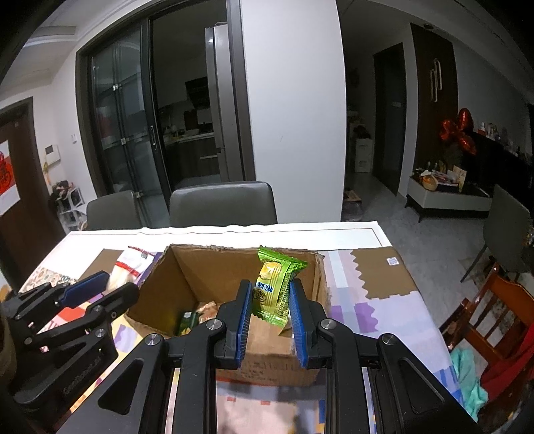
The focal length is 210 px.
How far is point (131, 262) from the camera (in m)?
0.154
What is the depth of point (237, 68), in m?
0.944
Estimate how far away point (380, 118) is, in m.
2.514
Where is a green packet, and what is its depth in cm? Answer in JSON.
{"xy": [271, 288], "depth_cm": 12.0}
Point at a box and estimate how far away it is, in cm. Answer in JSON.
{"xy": [188, 274], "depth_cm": 33.4}
